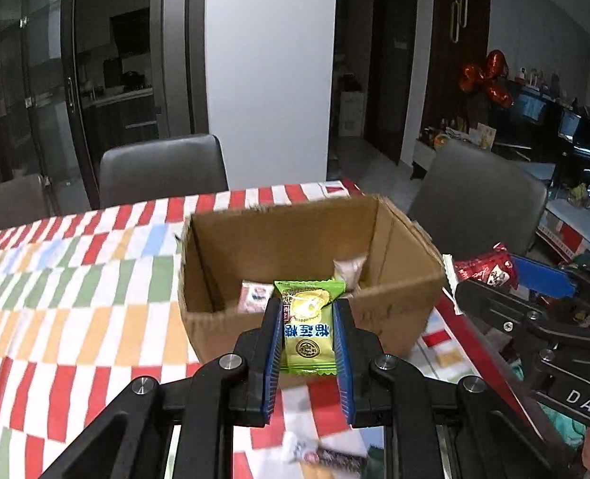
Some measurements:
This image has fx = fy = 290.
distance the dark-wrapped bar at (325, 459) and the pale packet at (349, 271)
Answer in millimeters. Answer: 239mm
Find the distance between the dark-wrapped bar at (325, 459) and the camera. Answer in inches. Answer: 8.6in
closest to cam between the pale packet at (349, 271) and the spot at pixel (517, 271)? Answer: the spot at pixel (517, 271)
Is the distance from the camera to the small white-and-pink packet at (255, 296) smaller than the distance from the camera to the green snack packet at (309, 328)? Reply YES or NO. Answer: NO
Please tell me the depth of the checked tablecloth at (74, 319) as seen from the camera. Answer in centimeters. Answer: 35.1cm
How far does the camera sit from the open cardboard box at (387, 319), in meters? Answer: 0.247m
